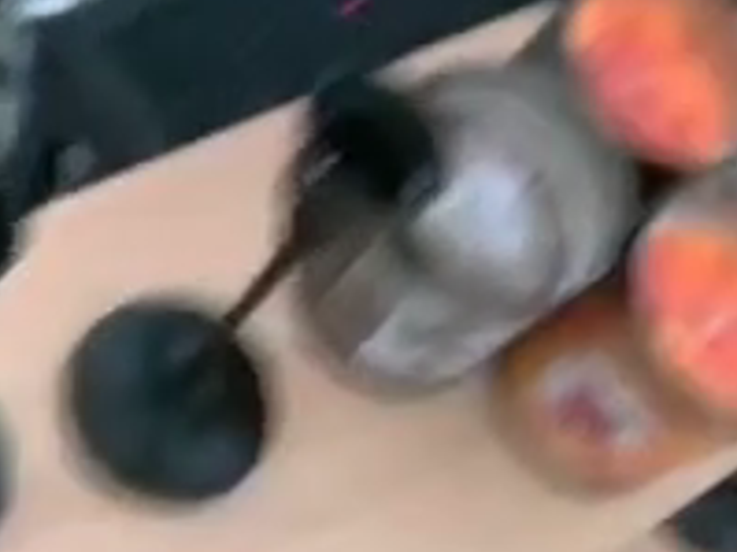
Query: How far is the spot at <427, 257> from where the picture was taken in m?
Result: 0.341 m, roughly.
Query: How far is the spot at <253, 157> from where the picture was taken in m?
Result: 0.428 m, roughly.
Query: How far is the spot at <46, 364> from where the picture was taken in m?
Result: 0.368 m, roughly.
